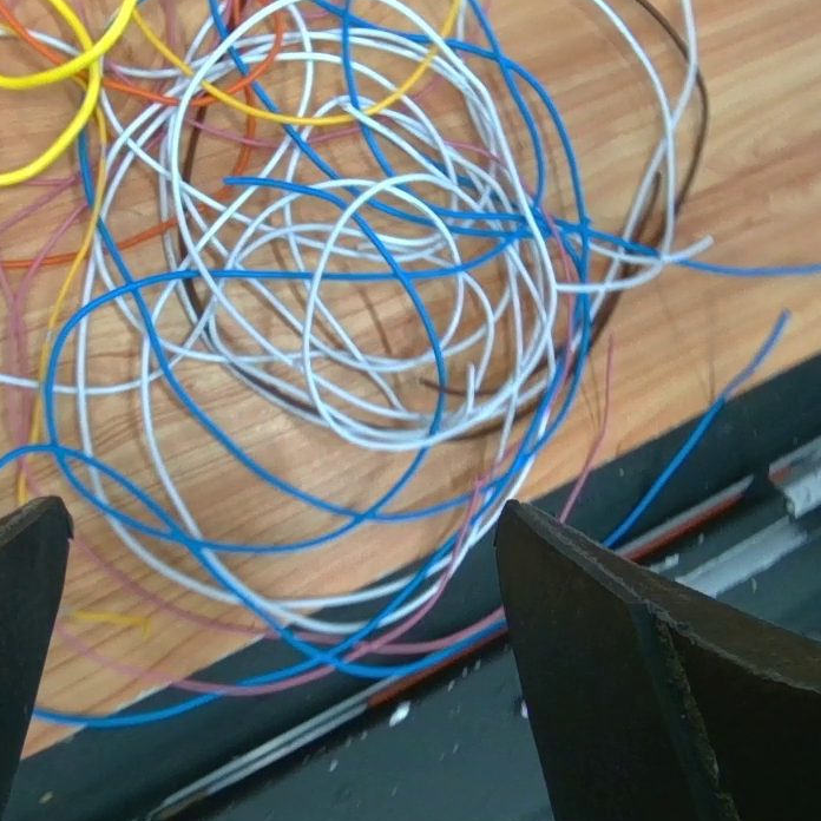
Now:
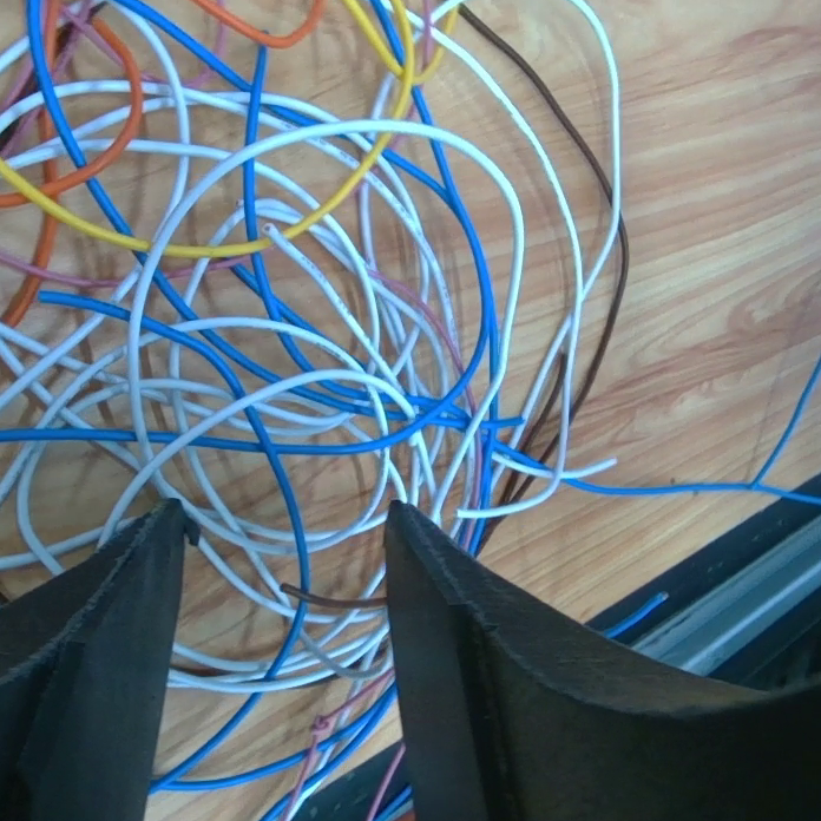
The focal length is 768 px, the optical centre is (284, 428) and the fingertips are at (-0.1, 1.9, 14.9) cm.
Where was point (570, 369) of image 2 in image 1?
[671, 170]
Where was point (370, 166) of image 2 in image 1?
[435, 53]
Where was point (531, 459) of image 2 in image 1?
[642, 247]
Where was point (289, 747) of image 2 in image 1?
[457, 492]
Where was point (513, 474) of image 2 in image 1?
[621, 260]
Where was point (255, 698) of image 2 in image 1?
[423, 452]
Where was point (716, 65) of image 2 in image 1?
out of view
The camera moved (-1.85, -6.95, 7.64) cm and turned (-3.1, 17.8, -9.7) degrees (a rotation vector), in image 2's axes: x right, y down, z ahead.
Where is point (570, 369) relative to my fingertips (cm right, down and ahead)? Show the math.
Same point in image 1: (671, 170)
Lens distortion: small
With the camera's turn undone = (671, 170) rotated by (3.1, -17.8, 9.7) degrees = (446, 197)
Parallax in y = 197 − 369 = -172 px
Pixels from centre = 197 − 428 = -231 px
Depth = (focal length × move down − pixels from centre × move ahead) / parallax = (768 × (-6.95) − (-231) × 7.64) / (-172) = (-5337.6 − (-1764.84)) / (-172) = -3572.76 / (-172) = 20.8 cm
Right of the camera = (x − centre x) × depth / focal length = (570 − 284) × 20.8 / 768 = 7.7 cm
Down from the camera = (y − centre y) × depth / focal length = (369 − 428) × 20.8 / 768 = -1.6 cm
Offset = (right, down, depth) − fingertips = (7.7, -1.6, 20.8) − (-0.1, 1.9, 14.9) = (7.8, -3.5, 5.9) cm
Is that point where the fingertips would close? no
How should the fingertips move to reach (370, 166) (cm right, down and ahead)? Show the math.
Same point in image 1: (435, 53)
Lens distortion: small
With the camera's turn undone = (435, 53) rotated by (3.1, -17.8, 9.7) degrees = (261, 21)
Parallax in y = 21 − 166 = -145 px
Pixels from centre = 21 − 428 = -407 px
Depth = (focal length × move down − pixels from centre × move ahead) / parallax = (768 × (-6.95) − (-407) × 7.64) / (-145) = (-5337.6 − (-3109.48)) / (-145) = -2228.12 / (-145) = 15.4 cm
Right of the camera = (x − centre x) × depth / focal length = (370 − 284) × 15.4 / 768 = 1.7 cm
Down from the camera = (y − centre y) × depth / focal length = (166 − 428) × 15.4 / 768 = -5.3 cm
Offset = (right, down, depth) − fingertips = (1.7, -5.3, 15.4) − (-0.1, 1.9, 14.9) = (1.8, -7.2, 0.5) cm
Is that point where the fingertips would close? no
